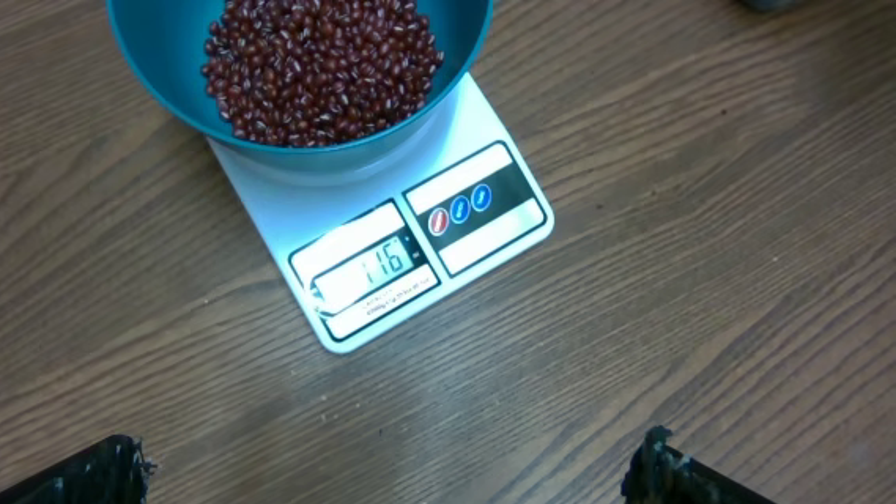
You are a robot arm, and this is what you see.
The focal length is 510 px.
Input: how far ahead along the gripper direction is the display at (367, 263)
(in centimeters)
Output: 19.1 centimeters.
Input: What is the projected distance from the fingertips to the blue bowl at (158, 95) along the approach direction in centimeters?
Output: 14.9 centimeters.
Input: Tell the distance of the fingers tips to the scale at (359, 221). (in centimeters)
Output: 20.5 centimeters.
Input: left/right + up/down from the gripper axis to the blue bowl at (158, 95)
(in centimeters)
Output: Left: 9.6 centimeters, up: 5.0 centimeters.
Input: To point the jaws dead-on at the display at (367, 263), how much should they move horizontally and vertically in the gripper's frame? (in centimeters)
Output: Left: 1.5 centimeters, down: 4.3 centimeters.
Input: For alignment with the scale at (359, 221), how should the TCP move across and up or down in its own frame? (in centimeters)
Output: Left: 1.9 centimeters, down: 2.2 centimeters.
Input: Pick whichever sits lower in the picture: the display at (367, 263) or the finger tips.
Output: The finger tips.
